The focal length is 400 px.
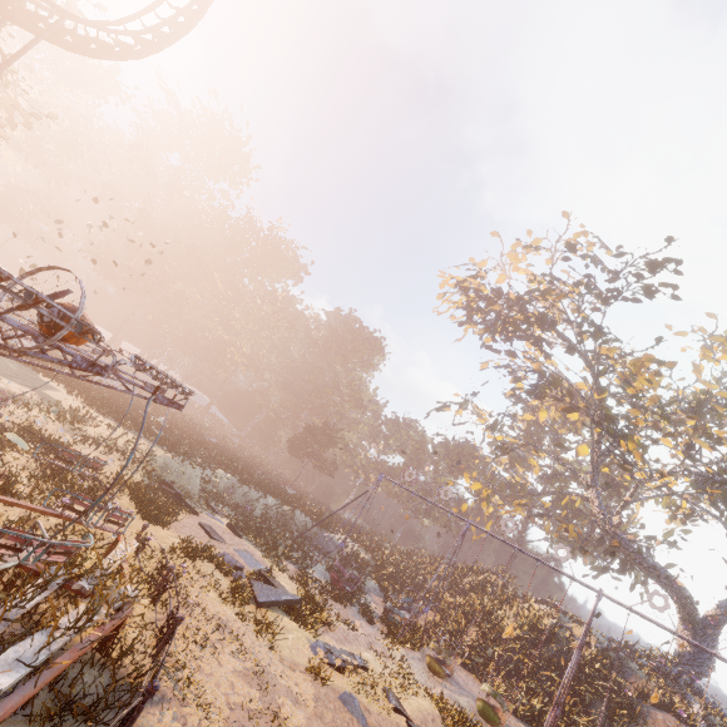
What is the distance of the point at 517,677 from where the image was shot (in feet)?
64.4

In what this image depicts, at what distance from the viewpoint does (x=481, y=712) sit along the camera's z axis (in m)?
13.9

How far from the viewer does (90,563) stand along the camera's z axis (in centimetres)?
813

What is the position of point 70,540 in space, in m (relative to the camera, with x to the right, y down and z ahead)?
(-3.78, 2.30, 5.23)

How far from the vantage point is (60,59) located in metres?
46.7

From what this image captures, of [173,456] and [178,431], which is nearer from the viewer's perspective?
[173,456]

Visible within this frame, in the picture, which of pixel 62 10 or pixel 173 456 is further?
pixel 173 456

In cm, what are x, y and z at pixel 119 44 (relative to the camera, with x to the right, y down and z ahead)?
(-1008, -1320, 1739)

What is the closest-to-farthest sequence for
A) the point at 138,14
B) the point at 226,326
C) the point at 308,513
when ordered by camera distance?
the point at 138,14 → the point at 308,513 → the point at 226,326

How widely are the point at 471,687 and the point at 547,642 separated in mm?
5719

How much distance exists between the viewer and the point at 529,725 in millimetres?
16710

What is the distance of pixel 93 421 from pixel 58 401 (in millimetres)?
1946

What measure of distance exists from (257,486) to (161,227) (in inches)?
1861

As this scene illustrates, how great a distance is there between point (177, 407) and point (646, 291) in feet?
79.1

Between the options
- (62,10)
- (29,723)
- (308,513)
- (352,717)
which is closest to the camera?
(29,723)

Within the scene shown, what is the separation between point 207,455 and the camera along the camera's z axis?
28.9m

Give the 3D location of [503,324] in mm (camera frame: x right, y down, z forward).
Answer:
(9705, -2691, 27597)

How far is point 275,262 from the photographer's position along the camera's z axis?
70711 mm

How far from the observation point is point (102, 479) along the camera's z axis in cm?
1389

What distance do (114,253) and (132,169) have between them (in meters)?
11.8

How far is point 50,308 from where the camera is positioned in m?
4.61

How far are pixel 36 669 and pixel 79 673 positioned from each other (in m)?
0.53

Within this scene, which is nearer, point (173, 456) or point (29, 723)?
point (29, 723)
